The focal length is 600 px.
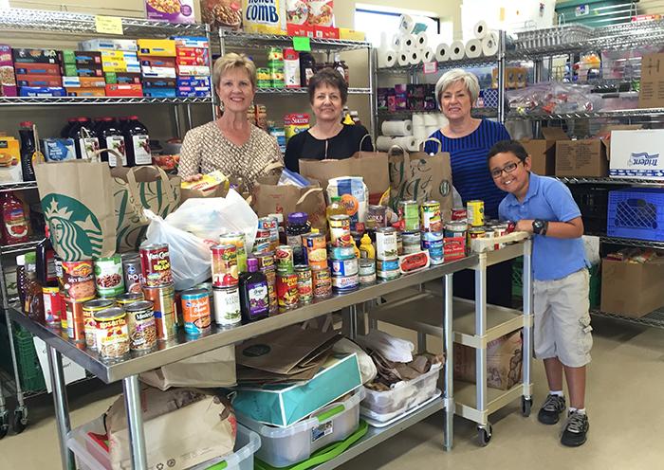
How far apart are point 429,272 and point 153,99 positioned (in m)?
2.00

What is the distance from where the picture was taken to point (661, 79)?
3.44m

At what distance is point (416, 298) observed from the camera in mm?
2898

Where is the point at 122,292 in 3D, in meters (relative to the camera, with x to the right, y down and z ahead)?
(-0.56, 0.15, 1.62)

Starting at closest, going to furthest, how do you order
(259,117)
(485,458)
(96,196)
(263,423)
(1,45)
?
(96,196), (263,423), (485,458), (1,45), (259,117)

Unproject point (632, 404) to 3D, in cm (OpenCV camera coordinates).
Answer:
(145, 82, 291)

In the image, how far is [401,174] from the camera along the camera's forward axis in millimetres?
2451

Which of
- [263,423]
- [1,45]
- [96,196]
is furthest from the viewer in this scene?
[1,45]

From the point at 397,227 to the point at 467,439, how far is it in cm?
107

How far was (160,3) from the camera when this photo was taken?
3418 millimetres

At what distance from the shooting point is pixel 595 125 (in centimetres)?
461

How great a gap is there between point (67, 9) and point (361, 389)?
9.51 feet

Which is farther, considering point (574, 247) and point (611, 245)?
point (611, 245)

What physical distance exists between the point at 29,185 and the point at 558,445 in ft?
9.06

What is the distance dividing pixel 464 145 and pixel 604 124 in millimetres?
2231

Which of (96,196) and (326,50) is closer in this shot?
(96,196)

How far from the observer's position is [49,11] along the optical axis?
3.06 metres

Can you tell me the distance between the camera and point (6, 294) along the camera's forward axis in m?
2.97

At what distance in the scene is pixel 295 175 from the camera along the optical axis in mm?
2158

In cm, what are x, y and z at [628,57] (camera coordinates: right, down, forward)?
(203, -122, 411)

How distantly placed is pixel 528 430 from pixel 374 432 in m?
0.86

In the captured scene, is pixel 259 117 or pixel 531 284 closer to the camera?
pixel 531 284

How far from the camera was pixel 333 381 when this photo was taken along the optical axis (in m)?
2.04
